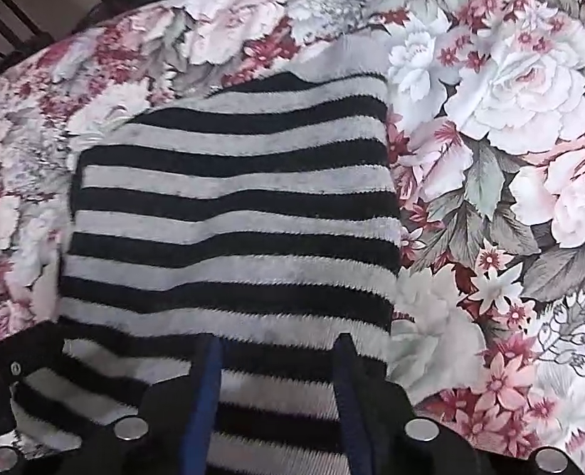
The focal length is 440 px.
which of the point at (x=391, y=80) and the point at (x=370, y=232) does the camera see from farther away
Checking the point at (x=391, y=80) against the point at (x=370, y=232), the farther from the camera turns out to be the point at (x=391, y=80).
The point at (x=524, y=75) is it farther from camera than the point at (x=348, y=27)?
no
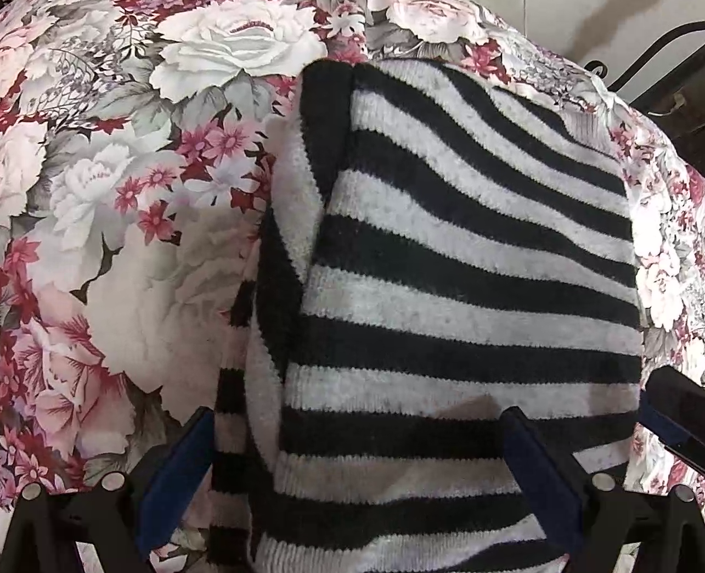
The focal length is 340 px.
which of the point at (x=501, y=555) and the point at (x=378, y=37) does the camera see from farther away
Checking the point at (x=501, y=555) against the point at (x=378, y=37), the farther from the camera turns out to be the point at (x=378, y=37).
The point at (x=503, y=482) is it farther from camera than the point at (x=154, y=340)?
no
